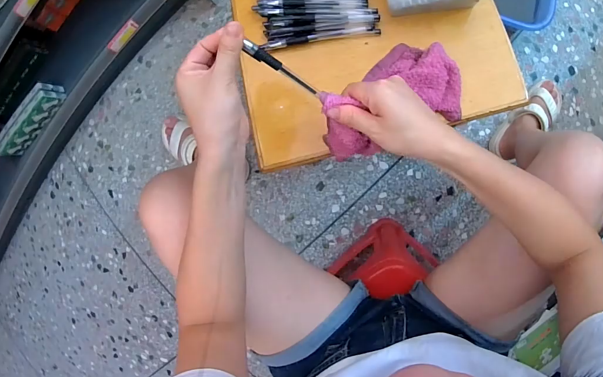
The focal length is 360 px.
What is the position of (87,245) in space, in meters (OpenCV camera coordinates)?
(-0.646, 0.194, 0.949)

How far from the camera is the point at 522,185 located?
0.306 meters

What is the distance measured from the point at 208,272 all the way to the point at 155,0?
692 mm

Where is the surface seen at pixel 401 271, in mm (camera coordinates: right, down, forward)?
(182, 158, 646)

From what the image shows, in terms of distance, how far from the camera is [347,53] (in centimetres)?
43.1

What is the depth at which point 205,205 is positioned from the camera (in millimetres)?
338

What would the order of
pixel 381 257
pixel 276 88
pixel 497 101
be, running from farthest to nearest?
pixel 381 257 > pixel 276 88 > pixel 497 101

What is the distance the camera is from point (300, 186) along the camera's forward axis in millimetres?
856

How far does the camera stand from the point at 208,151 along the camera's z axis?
31.7 centimetres

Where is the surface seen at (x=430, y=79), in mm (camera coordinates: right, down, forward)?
(152, -126, 394)

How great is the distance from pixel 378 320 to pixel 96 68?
0.844m

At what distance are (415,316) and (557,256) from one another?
23.9 centimetres

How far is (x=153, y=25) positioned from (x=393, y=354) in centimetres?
93.5

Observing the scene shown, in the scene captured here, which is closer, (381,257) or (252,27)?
(252,27)

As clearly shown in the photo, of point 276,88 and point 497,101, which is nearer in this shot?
point 497,101

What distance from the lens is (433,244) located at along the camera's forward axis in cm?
82.6

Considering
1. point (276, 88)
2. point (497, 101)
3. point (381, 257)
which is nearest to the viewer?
point (497, 101)

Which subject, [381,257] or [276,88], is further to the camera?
[381,257]

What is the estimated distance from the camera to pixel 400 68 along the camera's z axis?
41.6 cm

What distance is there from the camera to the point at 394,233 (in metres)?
0.769

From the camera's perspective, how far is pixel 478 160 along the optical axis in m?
0.310

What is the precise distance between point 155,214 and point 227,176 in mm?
130

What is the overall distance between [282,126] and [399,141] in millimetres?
300
